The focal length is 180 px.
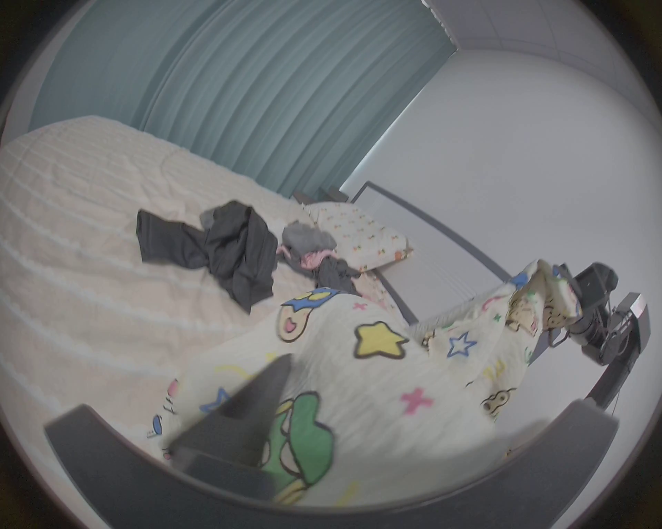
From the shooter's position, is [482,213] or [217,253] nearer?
[217,253]

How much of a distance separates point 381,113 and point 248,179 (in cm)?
130.4

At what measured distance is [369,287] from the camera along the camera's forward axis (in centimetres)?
76.9

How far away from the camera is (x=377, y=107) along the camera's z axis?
4.039 ft

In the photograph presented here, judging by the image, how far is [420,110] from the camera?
112.5 centimetres

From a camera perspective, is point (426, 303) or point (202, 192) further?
point (426, 303)

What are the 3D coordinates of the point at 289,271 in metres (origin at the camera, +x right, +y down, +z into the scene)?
(-0.115, 0.023, 0.507)

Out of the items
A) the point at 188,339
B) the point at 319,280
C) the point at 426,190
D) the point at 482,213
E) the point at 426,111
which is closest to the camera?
the point at 188,339

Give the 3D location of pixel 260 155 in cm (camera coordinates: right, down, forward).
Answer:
(-52.6, -82.9, 117.9)

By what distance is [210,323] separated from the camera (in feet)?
0.774

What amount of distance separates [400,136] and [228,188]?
1376 millimetres

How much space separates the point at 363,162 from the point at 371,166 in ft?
0.444

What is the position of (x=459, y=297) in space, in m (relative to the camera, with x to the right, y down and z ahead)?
(0.560, 0.146, 0.662)

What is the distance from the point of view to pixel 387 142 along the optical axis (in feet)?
4.391

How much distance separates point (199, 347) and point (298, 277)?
0.337 metres

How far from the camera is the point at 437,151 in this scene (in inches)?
37.19

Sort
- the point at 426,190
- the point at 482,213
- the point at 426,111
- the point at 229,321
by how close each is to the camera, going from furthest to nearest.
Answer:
the point at 426,111 → the point at 426,190 → the point at 482,213 → the point at 229,321

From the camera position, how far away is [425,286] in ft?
2.610

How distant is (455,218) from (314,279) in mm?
771

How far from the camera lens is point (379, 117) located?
1.300m

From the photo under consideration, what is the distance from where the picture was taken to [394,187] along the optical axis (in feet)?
3.750

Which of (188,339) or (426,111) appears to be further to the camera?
(426,111)

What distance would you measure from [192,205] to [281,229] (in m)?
0.274
